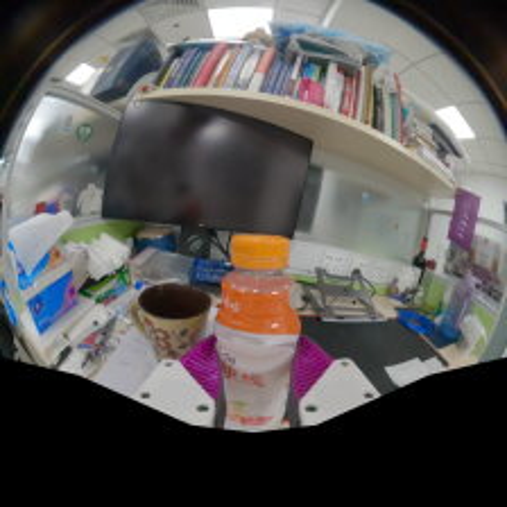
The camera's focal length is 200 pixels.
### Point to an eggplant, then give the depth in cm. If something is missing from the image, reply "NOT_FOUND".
NOT_FOUND

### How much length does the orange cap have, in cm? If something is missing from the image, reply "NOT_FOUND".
~3.1 centimeters

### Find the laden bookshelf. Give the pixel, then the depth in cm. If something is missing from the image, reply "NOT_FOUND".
x=295, y=91, 37.6 centimeters

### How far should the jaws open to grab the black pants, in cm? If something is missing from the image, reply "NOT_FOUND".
NOT_FOUND

